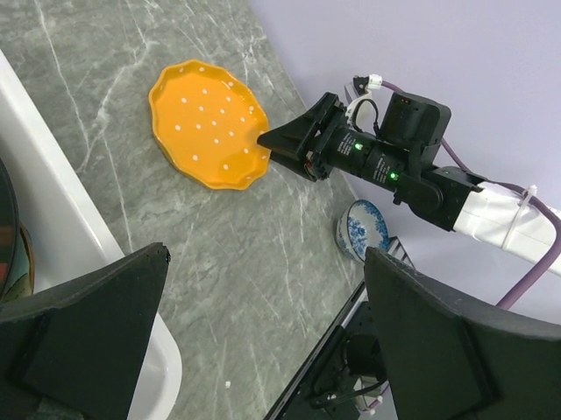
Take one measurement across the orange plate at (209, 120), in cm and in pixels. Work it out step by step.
Physical span ~ 19.2 cm
Edges: (167, 67), (251, 182)
Apparent span = sqrt((251 - 167)**2 + (182 - 67)**2) = 142 px
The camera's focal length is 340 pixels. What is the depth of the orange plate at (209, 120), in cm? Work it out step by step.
Distance = focal length * physical span / apparent span = 340 * 19.2 / 142 = 46.0 cm
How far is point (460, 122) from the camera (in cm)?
57.6
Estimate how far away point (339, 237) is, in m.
0.590
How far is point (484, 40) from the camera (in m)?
0.502
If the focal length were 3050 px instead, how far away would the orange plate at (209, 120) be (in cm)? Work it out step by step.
Distance = focal length * physical span / apparent span = 3050 * 19.2 / 142 = 412.4 cm
